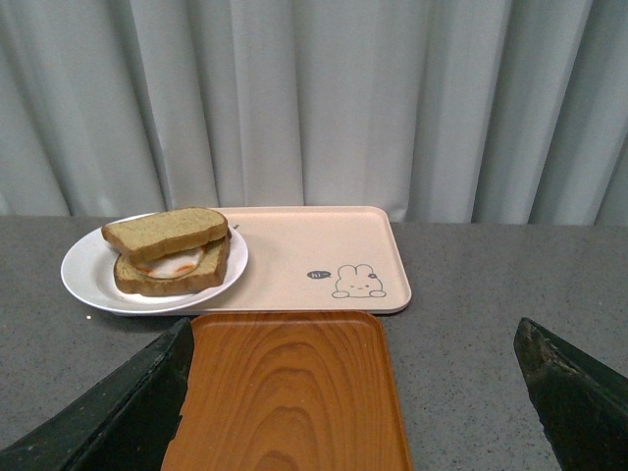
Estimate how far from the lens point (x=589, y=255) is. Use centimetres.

Looks like 56.4 centimetres.

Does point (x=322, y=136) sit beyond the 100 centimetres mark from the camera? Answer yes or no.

No.

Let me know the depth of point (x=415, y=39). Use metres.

Roughly 0.525 metres from the viewpoint.

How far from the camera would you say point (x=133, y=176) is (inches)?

It's roughly 25.2 inches from the lens.

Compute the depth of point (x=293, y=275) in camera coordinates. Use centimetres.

I'd estimate 52.6 centimetres.

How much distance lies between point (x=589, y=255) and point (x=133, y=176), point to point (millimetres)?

It's about 713 millimetres.

